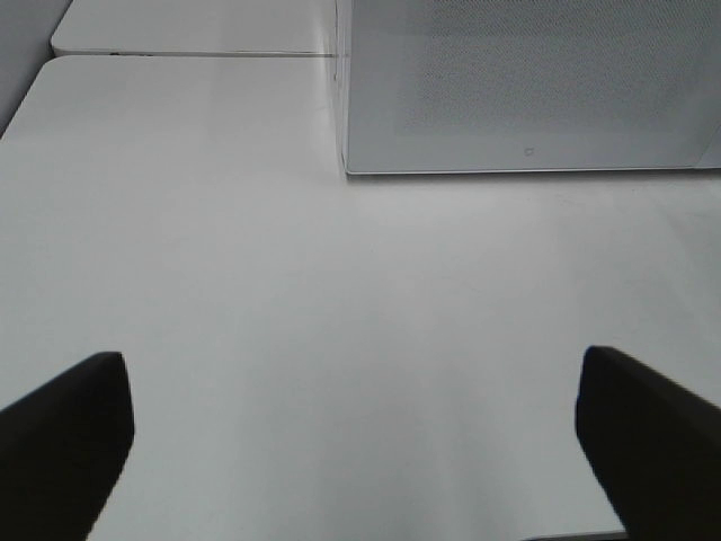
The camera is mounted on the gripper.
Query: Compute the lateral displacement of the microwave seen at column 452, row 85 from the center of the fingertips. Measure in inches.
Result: Right 3.3 inches
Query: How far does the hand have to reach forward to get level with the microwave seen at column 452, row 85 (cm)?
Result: 37.9 centimeters
